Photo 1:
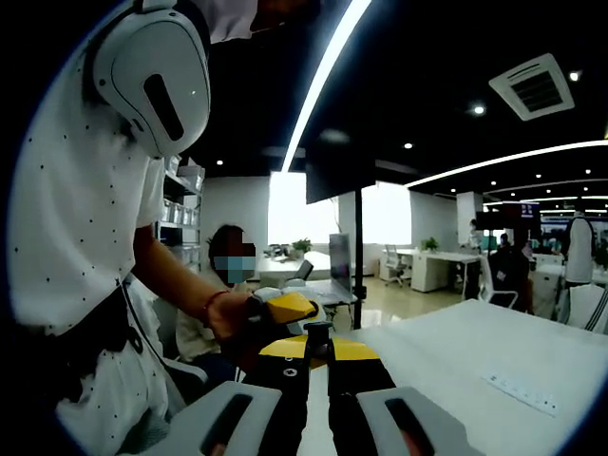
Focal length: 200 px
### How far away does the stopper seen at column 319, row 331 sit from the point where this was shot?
0.4 feet

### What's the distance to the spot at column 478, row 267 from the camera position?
10.0 feet

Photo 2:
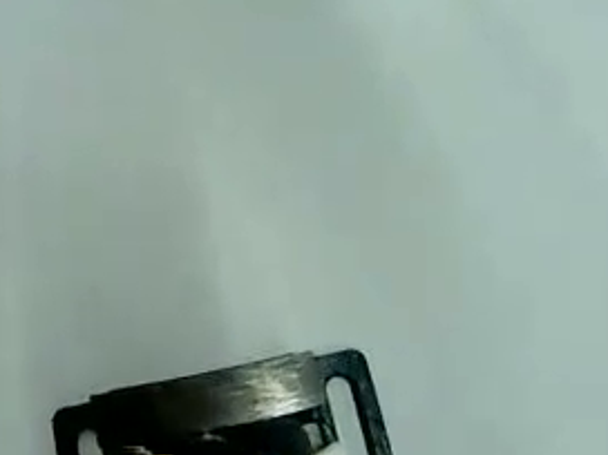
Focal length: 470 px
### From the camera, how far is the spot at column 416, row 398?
0.7 feet

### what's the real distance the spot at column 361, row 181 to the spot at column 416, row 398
0.4 feet

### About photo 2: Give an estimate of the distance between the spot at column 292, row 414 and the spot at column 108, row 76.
0.7 feet

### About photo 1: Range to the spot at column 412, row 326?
2.2 feet

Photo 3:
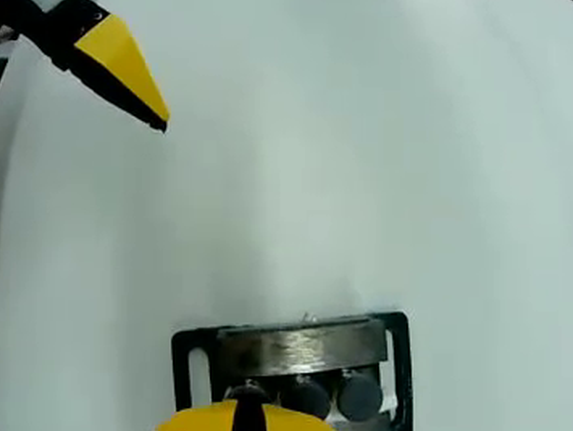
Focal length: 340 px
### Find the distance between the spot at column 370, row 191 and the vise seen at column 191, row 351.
0.5 feet

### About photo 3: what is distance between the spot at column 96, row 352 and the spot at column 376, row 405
0.5 feet

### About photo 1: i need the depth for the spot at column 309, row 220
14.0 feet

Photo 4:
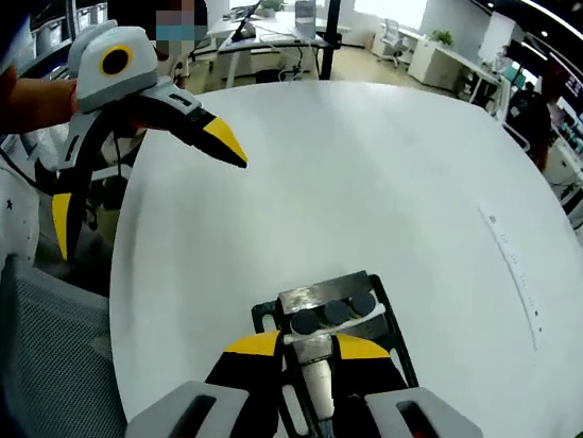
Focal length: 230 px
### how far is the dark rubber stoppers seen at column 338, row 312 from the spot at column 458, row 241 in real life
0.8 feet

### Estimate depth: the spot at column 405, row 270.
0.8 feet

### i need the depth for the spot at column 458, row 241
0.8 feet

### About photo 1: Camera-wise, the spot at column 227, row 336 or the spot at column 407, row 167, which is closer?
the spot at column 227, row 336

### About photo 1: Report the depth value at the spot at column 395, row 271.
13.2 feet

